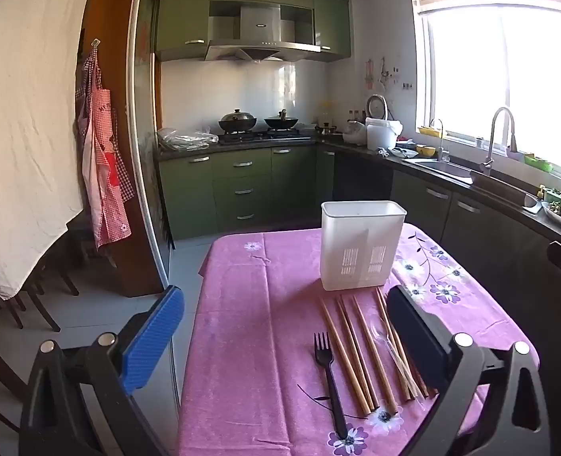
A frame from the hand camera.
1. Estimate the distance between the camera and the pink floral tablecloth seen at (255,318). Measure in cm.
39.3
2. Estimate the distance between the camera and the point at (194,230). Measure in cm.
193.8
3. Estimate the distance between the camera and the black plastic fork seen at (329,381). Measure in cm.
27.7
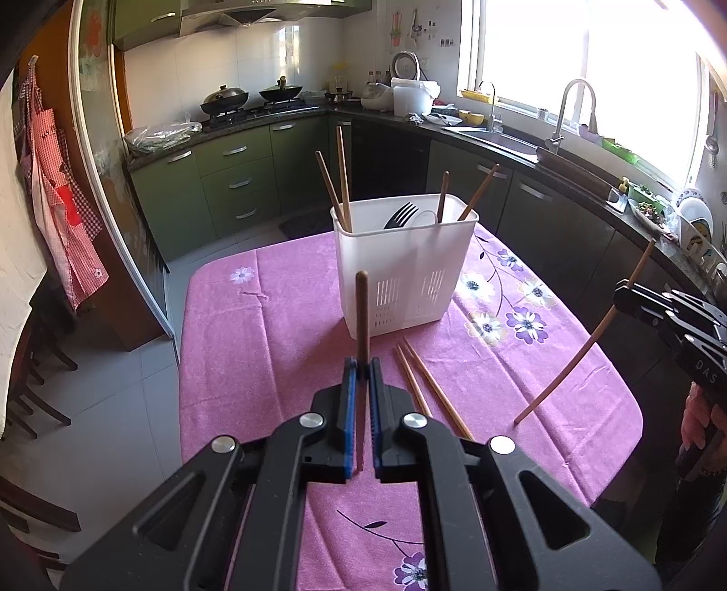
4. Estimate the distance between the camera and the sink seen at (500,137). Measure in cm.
109.7
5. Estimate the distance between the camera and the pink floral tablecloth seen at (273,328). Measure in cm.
36.0
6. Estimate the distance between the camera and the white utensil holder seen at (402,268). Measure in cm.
27.7
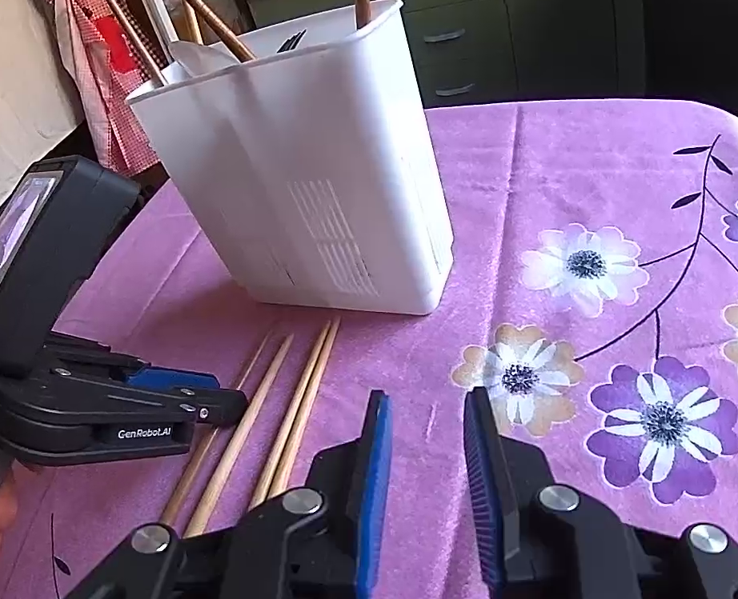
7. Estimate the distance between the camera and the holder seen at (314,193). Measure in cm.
22.4
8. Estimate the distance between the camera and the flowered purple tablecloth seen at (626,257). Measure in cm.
25.4
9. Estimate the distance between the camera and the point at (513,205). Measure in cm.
31.6
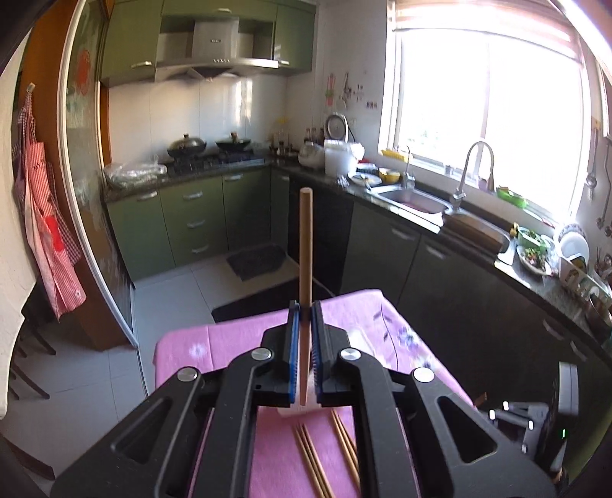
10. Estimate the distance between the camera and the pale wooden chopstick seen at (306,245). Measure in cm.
12.6
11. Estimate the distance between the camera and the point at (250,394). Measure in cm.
6.2
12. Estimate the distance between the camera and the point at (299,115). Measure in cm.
200.1
